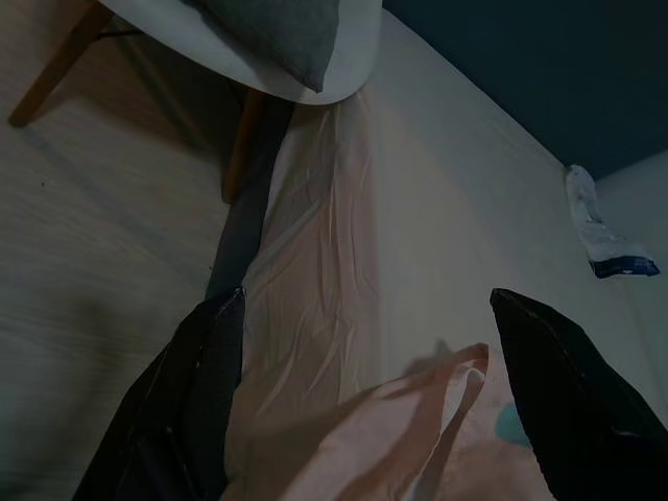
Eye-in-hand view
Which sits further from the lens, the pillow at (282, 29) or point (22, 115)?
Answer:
point (22, 115)
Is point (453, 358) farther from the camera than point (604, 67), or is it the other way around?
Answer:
point (604, 67)
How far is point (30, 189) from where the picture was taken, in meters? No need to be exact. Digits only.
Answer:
0.69
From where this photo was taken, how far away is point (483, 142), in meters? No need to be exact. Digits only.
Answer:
0.86
